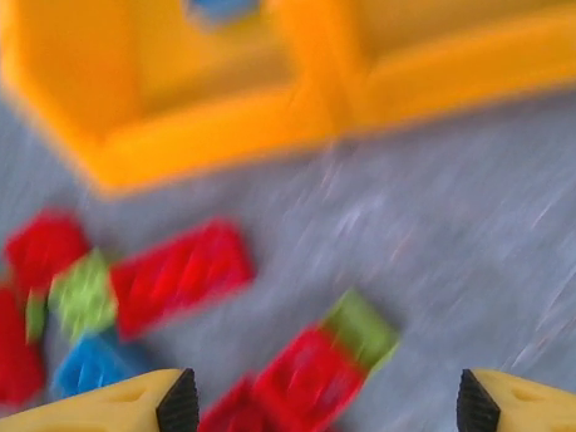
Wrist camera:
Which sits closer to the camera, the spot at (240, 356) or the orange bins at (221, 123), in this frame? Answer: the orange bins at (221, 123)
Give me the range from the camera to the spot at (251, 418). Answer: 7.9 inches
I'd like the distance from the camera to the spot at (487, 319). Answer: 8.0 inches
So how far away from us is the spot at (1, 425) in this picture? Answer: 2.8 inches
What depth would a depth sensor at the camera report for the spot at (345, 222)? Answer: 8.9 inches
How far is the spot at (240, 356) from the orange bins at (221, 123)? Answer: 4.4 inches
